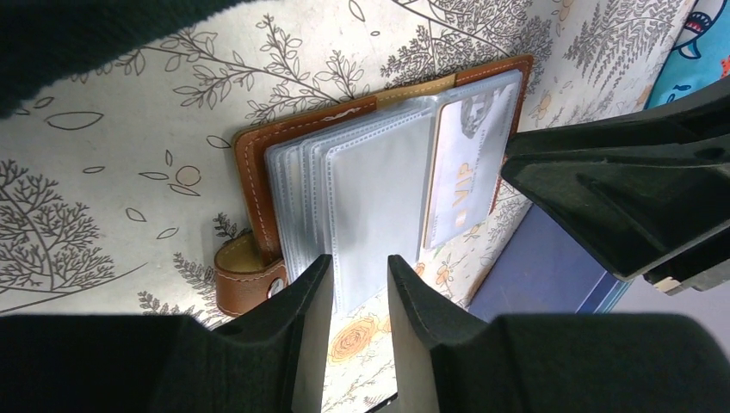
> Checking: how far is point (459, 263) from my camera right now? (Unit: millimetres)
Around 275 millimetres.
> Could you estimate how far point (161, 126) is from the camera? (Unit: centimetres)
Around 10.3 centimetres.
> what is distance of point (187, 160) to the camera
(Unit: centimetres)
Around 11.3 centimetres.
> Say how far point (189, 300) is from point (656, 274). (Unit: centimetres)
Around 20.6 centimetres.
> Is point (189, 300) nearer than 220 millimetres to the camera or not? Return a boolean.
True
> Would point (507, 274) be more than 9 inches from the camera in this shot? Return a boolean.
True
